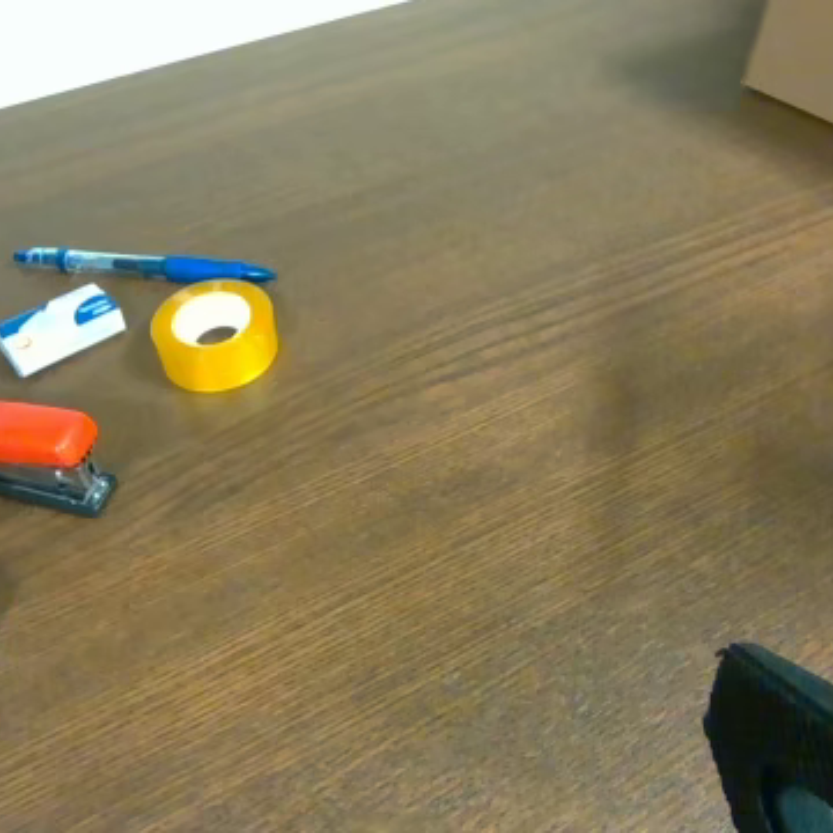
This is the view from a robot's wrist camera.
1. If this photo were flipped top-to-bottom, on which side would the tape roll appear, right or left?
left
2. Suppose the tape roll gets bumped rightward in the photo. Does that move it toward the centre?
yes
